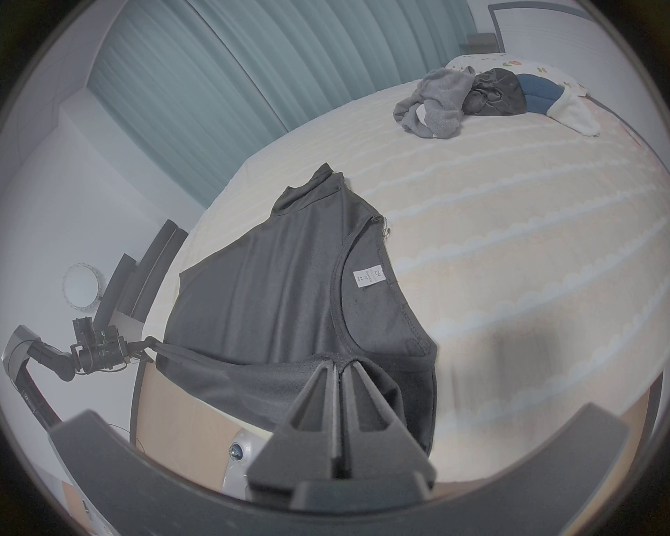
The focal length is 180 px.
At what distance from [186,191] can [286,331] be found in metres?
2.953

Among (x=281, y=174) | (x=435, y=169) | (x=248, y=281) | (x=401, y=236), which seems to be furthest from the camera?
(x=281, y=174)

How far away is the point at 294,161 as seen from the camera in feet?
1.855

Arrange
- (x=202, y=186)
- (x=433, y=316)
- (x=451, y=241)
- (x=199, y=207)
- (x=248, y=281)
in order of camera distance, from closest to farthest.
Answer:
(x=433, y=316) < (x=451, y=241) < (x=248, y=281) < (x=202, y=186) < (x=199, y=207)

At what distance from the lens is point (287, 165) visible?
1.920 ft

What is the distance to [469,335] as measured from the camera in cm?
12.7

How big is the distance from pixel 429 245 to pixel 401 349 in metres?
0.115

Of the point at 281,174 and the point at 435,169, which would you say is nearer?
the point at 435,169

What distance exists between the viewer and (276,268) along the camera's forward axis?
277mm

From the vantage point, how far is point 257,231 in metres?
0.376

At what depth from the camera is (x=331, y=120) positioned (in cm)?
74.1

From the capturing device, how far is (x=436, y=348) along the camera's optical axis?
13.1cm

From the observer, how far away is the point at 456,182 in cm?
21.3

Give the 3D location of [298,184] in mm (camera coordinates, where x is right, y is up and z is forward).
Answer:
(-91, 210, 426)

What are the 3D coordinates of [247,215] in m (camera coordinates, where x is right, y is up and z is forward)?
(-0.256, 0.156, 0.493)

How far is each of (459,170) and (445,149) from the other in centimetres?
7.5

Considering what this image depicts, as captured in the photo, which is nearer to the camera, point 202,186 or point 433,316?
point 433,316

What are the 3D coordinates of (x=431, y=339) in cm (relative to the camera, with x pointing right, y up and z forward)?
(8.2, -6.1, 13.8)

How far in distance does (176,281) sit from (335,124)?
898 mm

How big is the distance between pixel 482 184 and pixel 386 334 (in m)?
0.235

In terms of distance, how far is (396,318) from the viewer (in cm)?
16.2

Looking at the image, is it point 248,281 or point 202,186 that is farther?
point 202,186

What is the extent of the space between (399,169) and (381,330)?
0.877ft
